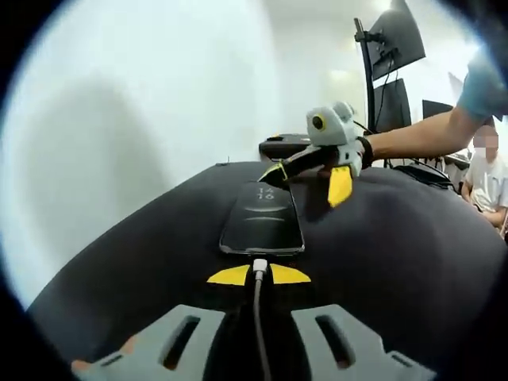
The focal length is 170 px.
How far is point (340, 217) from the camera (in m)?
0.18
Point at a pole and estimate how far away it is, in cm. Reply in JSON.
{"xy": [368, 74], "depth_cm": 48.4}
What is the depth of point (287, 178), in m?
0.31
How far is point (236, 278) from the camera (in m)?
0.09
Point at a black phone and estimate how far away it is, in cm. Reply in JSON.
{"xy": [263, 219], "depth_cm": 17.8}
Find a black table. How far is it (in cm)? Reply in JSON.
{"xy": [127, 263], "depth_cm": 11.6}
